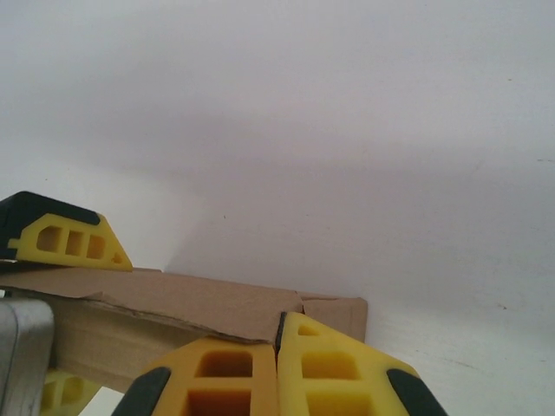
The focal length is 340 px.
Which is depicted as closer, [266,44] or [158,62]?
[266,44]

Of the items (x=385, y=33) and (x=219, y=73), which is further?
(x=219, y=73)

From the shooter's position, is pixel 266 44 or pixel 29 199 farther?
pixel 266 44

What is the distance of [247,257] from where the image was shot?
232 millimetres

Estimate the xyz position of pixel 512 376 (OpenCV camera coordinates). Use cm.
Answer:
(10.9, 7.9, 15.7)

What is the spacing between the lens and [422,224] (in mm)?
192

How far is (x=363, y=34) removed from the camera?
0.802 ft

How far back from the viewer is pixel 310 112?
0.244 meters

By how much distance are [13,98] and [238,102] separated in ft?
1.187

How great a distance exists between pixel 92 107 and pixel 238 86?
0.185 m

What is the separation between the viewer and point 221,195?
25.6cm

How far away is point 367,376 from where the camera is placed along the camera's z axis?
62 millimetres

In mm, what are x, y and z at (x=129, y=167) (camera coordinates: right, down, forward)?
(-137, -36, 309)

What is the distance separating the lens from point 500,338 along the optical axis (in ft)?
0.534

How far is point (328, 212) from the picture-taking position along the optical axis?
0.713ft

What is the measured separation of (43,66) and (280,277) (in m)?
0.435

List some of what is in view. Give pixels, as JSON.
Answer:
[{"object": "paper box", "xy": [173, 299]}]

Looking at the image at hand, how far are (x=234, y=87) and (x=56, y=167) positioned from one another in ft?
0.724
